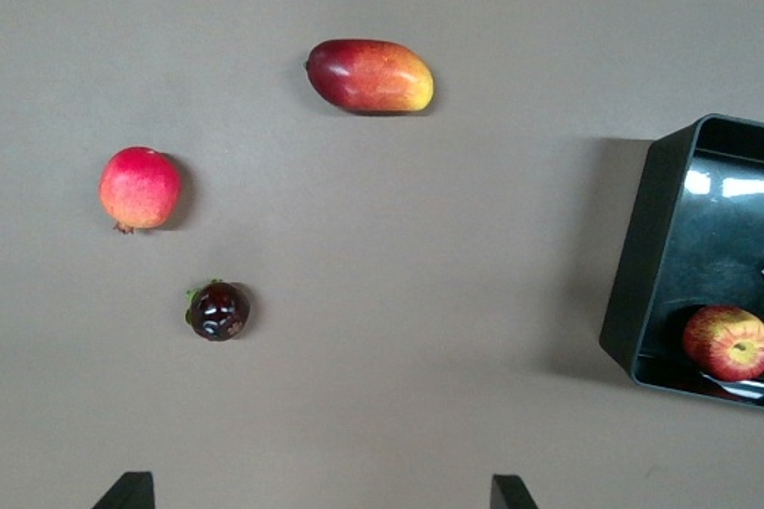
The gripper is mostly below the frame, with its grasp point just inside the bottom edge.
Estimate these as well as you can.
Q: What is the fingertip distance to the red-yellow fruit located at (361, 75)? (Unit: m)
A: 0.439 m
